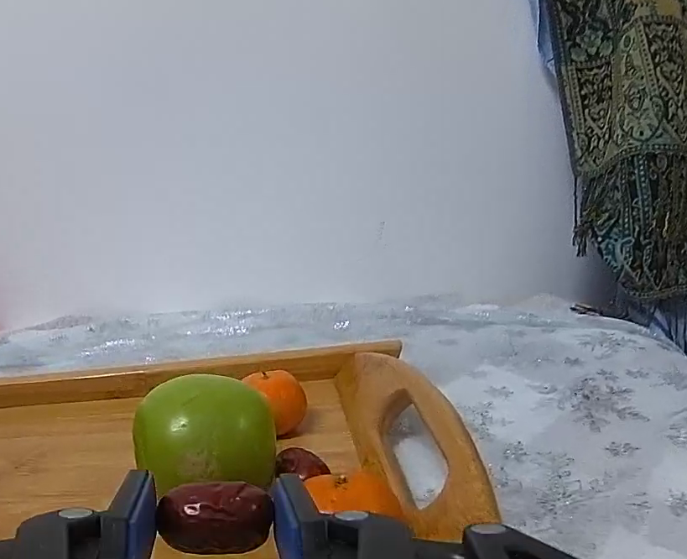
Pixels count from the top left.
<question>Estimate depth: pixel (459, 468).</question>
<answer>21.4cm.</answer>
<question>Can you tell me whether pixel (434, 392) or pixel (65, 189) is closer to the camera?</question>
<answer>Looks like pixel (434, 392).</answer>
<question>i need the depth for pixel (166, 49)</question>
<answer>Its depth is about 61.6cm.</answer>
